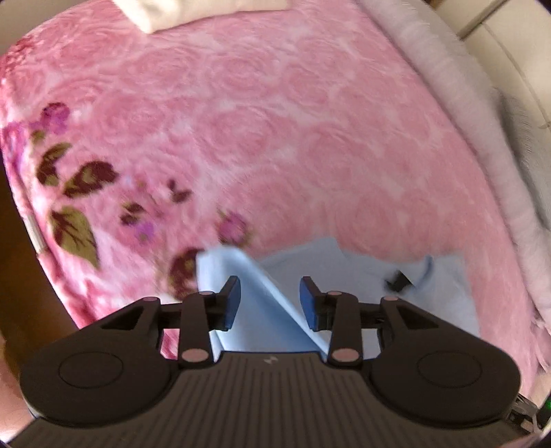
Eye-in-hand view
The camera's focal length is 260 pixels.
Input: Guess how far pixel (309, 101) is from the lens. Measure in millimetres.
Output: 380mm
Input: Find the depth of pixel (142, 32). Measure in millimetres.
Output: 302mm
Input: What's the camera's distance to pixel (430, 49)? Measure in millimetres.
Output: 429mm
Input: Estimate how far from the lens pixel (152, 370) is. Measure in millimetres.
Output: 52mm
